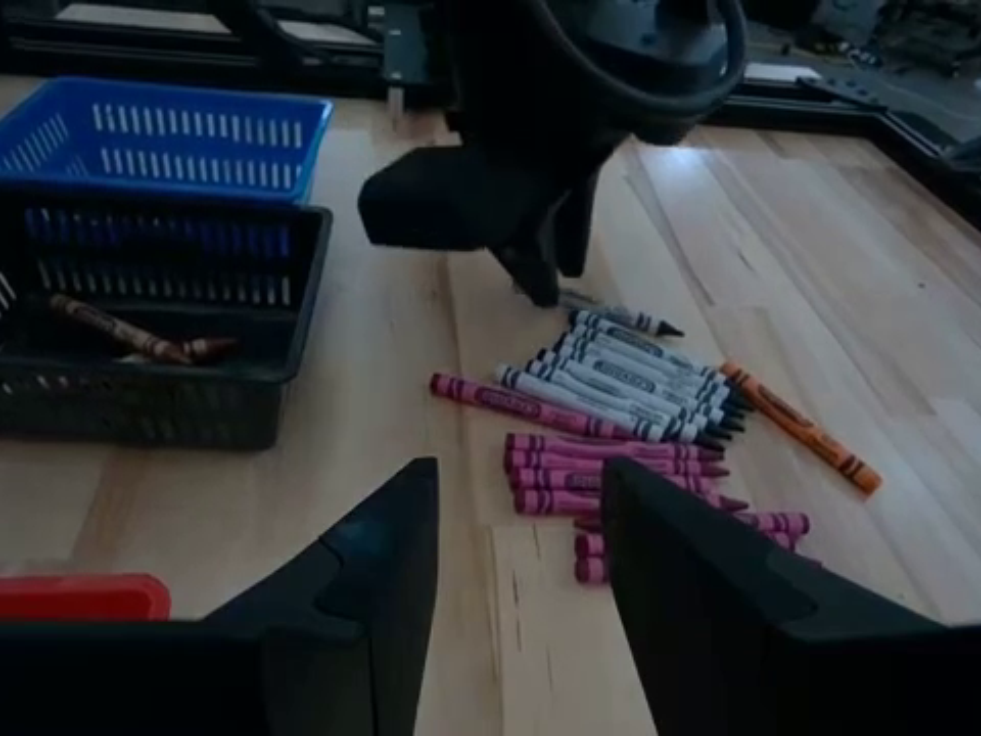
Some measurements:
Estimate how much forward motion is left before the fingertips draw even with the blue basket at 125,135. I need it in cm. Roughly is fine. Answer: 30 centimeters.
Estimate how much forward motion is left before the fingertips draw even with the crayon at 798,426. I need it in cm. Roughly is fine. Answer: 17 centimeters.
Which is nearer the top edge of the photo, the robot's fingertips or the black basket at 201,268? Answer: The black basket at 201,268.
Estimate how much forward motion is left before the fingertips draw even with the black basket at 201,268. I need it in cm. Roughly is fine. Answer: 20 centimeters.
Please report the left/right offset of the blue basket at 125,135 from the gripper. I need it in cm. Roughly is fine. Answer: Left: 20 centimeters.
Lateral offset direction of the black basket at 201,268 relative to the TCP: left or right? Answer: Left.
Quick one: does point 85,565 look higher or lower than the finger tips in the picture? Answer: Lower.
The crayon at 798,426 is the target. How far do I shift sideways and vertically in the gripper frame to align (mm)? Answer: Right: 141 millimeters / down: 71 millimeters.
